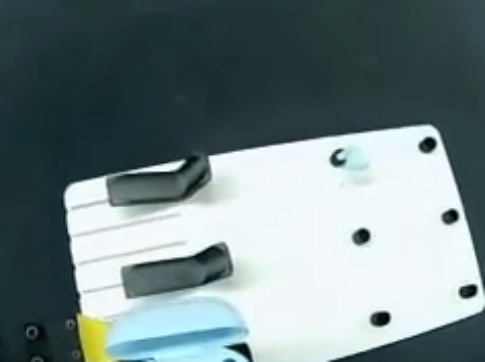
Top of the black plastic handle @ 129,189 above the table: 5 centimeters.
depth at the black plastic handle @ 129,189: 27 centimeters.
